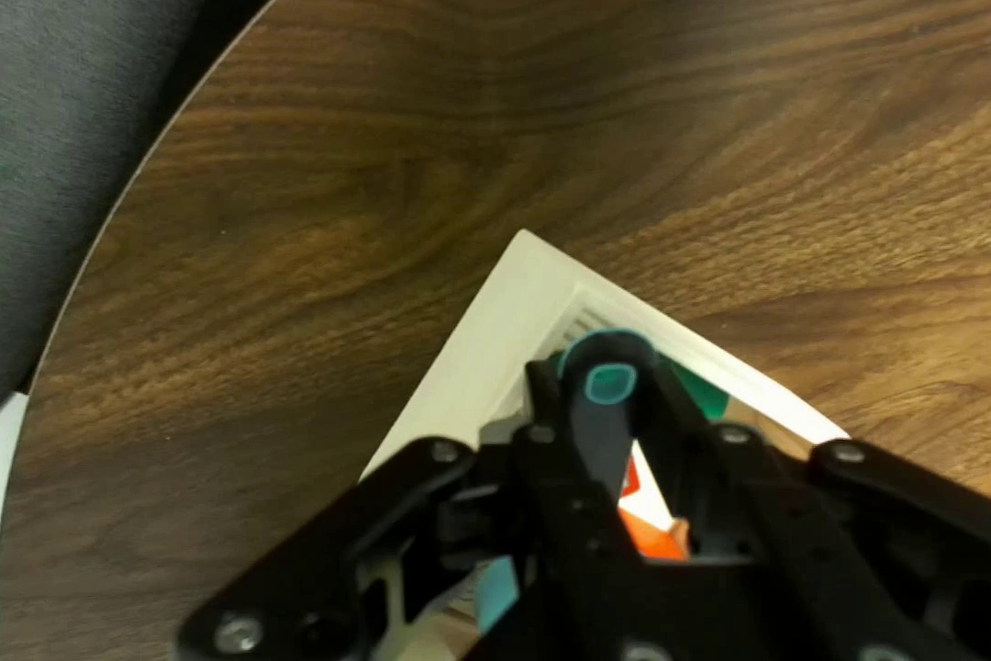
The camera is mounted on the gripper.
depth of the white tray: 0.227 metres
